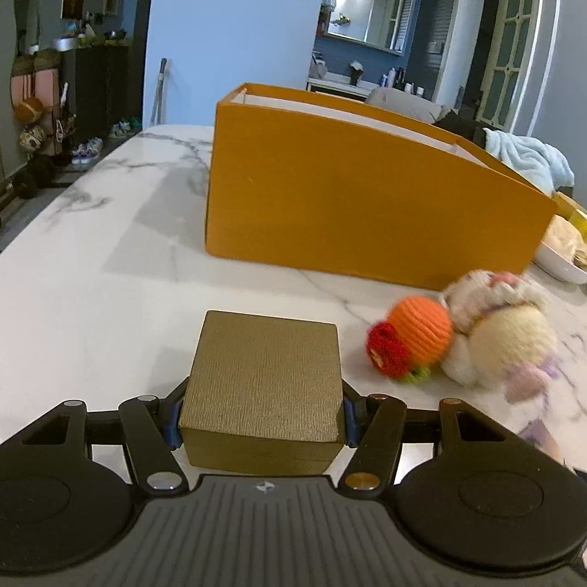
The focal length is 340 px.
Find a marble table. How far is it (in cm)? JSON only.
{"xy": [62, 289], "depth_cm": 20.1}
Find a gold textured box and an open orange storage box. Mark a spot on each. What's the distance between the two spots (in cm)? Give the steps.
Gold textured box: at (265, 384), depth ≈ 11.4 cm
Open orange storage box: at (355, 198), depth ≈ 21.1 cm
Difference across the image ≈ 11.3 cm
Depth difference = 21.1 − 11.4 = 9.7 cm
Straight-line distance = √(difference across the image² + depth difference²) = √(11.3² + 9.7²) = 14.9 cm
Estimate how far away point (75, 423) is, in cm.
7.6
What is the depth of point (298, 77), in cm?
142.1
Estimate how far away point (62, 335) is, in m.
0.17
